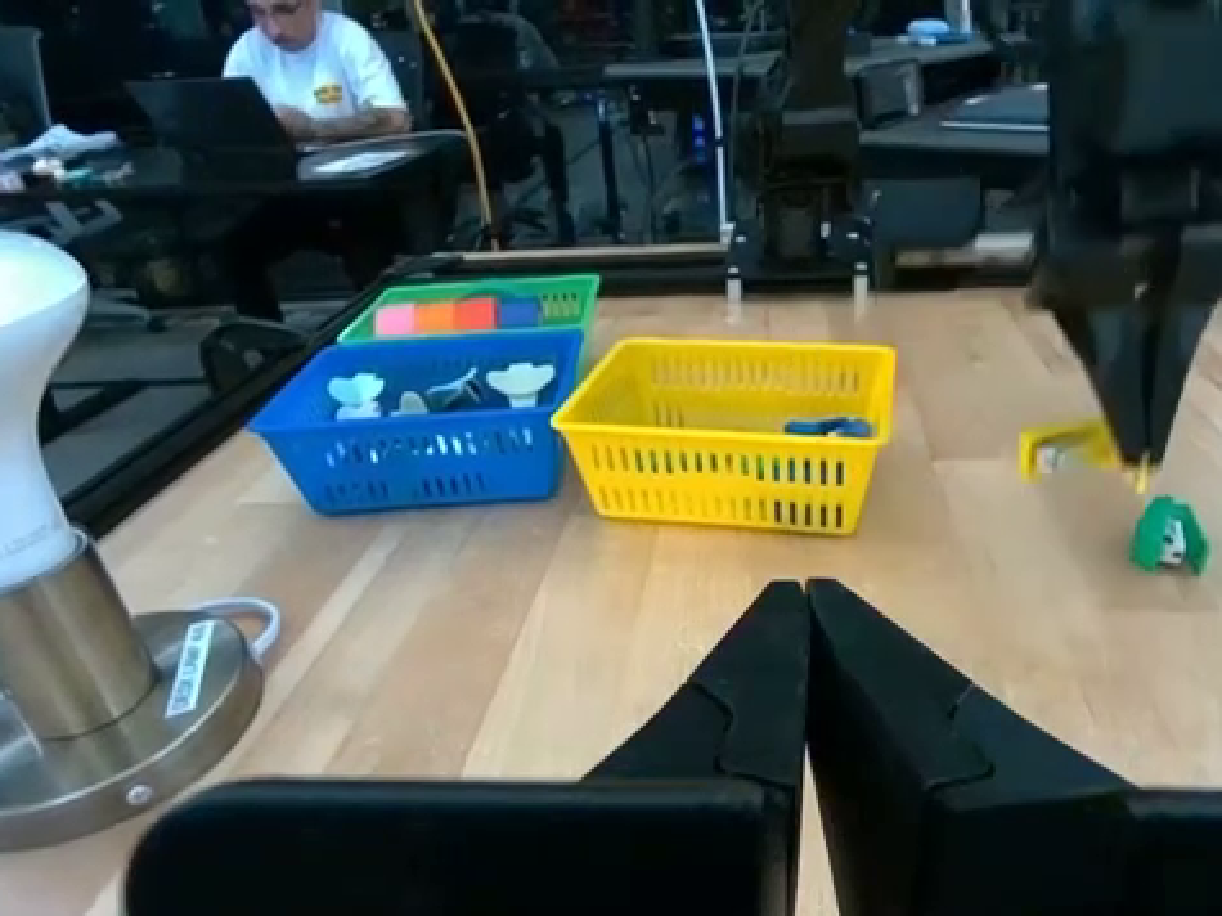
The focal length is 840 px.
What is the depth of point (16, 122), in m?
2.637
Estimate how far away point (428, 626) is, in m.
0.343
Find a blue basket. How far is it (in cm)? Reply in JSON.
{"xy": [474, 454], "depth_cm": 40.7}
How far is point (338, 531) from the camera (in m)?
0.414
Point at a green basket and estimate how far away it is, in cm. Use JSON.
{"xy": [567, 294], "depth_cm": 58.3}
